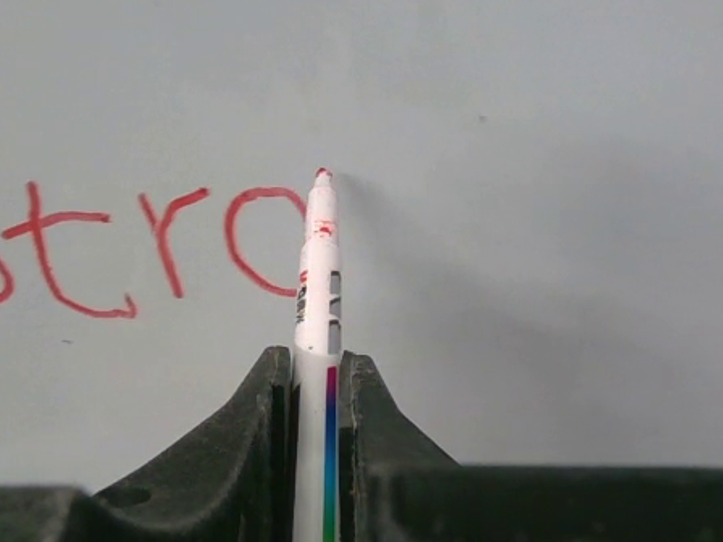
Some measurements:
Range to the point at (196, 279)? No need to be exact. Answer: approximately 9 in
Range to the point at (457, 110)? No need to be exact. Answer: approximately 8 in
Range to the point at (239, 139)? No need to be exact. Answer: approximately 8 in
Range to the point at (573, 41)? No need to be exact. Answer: approximately 8 in
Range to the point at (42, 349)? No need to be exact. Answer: approximately 9 in
